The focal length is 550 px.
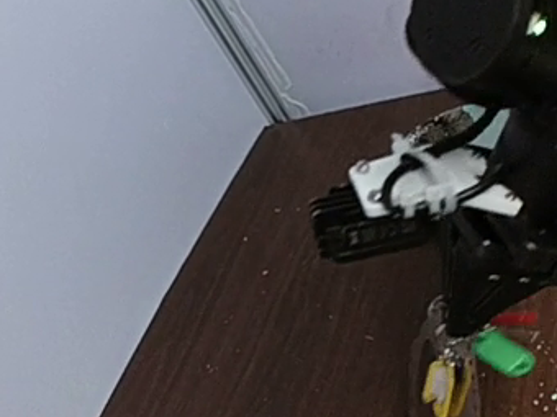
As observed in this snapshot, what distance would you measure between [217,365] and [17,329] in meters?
0.23

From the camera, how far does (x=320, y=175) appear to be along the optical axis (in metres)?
0.76

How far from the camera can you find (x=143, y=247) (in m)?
0.73

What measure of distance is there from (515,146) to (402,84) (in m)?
0.64

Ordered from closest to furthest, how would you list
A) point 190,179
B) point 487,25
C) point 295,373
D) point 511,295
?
point 487,25, point 511,295, point 295,373, point 190,179

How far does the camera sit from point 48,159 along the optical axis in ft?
2.07

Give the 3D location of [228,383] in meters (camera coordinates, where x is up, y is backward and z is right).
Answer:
(-0.187, -0.569, -0.055)

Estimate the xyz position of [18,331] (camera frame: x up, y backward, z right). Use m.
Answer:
(-0.141, -0.575, -0.298)

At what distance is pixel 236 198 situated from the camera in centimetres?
83.3

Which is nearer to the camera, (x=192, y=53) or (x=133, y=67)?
(x=133, y=67)

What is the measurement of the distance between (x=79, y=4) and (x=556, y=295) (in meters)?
0.67

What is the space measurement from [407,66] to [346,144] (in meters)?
0.17

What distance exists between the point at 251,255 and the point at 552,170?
512 millimetres

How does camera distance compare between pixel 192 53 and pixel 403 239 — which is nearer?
pixel 403 239

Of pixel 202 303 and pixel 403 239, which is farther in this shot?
pixel 202 303

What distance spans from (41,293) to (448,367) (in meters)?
0.48

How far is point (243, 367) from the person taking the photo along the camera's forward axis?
576 millimetres

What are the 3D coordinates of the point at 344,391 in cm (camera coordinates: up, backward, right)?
(-17.0, -48.8, 5.9)

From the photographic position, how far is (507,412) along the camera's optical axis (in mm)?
387

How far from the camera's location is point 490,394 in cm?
40.7

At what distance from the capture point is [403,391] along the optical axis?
454mm

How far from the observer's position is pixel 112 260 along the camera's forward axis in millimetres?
690

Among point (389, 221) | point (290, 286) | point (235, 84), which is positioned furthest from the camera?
point (235, 84)
